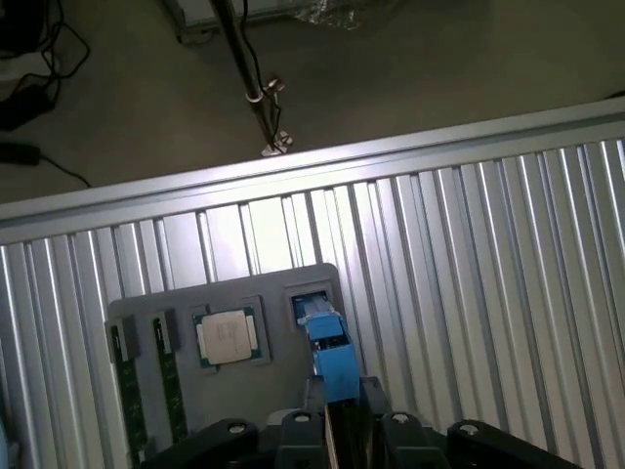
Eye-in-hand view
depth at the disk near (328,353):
18.6 centimeters
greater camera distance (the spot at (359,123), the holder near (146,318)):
The spot at (359,123)
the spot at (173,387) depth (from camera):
32.1 centimeters
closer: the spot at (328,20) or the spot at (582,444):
The spot at (582,444)
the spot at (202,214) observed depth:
35.1 centimeters
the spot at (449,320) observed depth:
34.7 centimeters
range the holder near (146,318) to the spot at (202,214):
10.3 centimeters
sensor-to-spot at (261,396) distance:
33.4 centimeters
